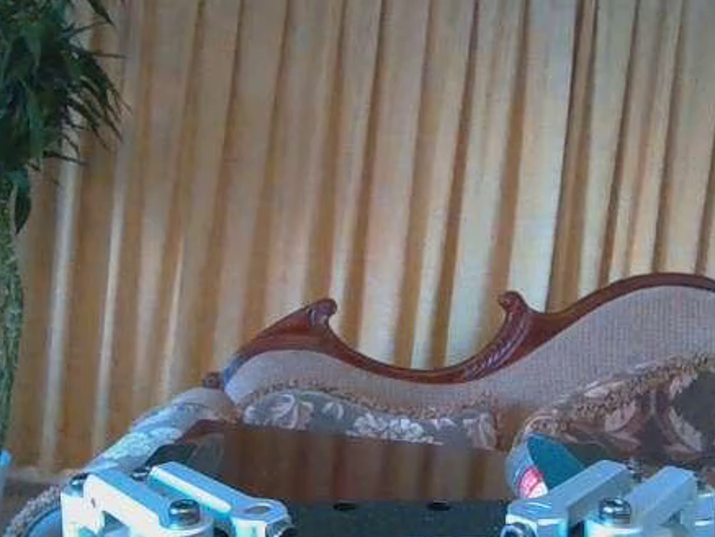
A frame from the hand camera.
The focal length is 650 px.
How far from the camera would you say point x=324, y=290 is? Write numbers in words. Two hundred forty-three centimetres
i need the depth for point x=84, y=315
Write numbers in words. Two hundred forty-four centimetres
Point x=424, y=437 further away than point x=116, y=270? No
